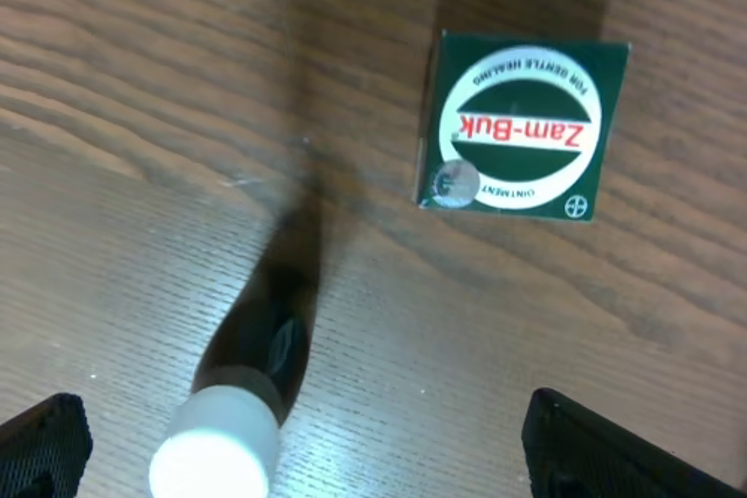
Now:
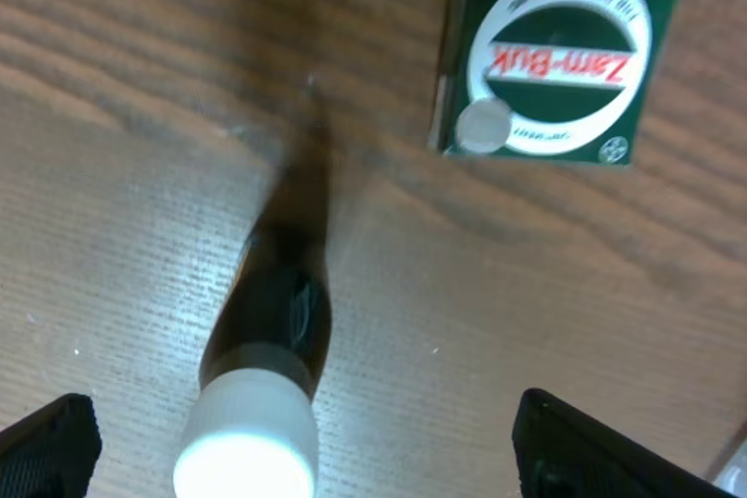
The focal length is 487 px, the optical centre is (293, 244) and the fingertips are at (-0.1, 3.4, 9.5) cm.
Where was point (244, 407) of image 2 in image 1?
[215, 416]
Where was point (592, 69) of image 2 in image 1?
[550, 135]
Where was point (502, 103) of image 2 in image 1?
[469, 163]
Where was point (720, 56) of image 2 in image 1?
[681, 123]
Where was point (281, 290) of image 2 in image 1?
[265, 322]
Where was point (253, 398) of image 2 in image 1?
[224, 410]
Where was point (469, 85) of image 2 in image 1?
[440, 147]
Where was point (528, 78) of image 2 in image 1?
[492, 142]
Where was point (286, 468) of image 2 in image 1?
[246, 471]
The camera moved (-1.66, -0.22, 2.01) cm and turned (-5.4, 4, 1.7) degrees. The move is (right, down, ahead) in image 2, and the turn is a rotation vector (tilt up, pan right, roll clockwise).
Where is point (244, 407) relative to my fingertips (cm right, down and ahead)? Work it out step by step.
Match in image 1: (215, 416)
Lens distortion: small
With the camera's turn undone = (215, 416) rotated by (5.4, -4, -1.7) degrees = (187, 370)
Shift in x = 187 − 244 = -57 px
Pixels from centre = 187 − 293 = -106 px
Depth = (focal length × move right − pixels from centre × move ahead) / shift = (487 × (-1.66) − (-106) × 2.01) / (-57) = (-808.42 − (-213.06)) / (-57) = -595.36 / (-57) = 10.4 cm
Right of the camera = (x − centre x) × depth / focal length = (244 − 293) × 10.4 / 487 = -1.0 cm
Down from the camera = (y − centre y) × depth / focal length = (407 − 244) × 10.4 / 487 = 3.5 cm
Offset = (right, down, depth) − fingertips = (-1.0, 3.5, 10.4) − (-0.1, 3.4, 9.5) = (-0.9, 0.1, 0.9) cm
Would closing now pinch that exact spot? maybe
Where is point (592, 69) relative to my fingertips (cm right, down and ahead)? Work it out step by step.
Match in image 1: (550, 135)
Lens distortion: small
With the camera's turn undone = (550, 135) rotated by (5.4, -4, -1.7) degrees = (510, 83)
Shift in x = 510 − 592 = -82 px
Pixels from centre = 510 − 293 = 217 px
Depth = (focal length × move right − pixels from centre × move ahead) / shift = (487 × (-1.66) − 217 × 2.01) / (-82) = (-808.42 − 436.17) / (-82) = -1244.59 / (-82) = 15.2 cm
Right of the camera = (x − centre x) × depth / focal length = (592 − 293) × 15.2 / 487 = 9.3 cm
Down from the camera = (y − centre y) × depth / focal length = (69 − 244) × 15.2 / 487 = -5.5 cm
Offset = (right, down, depth) − fingertips = (9.3, -5.5, 15.2) − (-0.1, 3.4, 9.5) = (9.4, -8.9, 5.7) cm
Would closing now pinch that exact spot? no
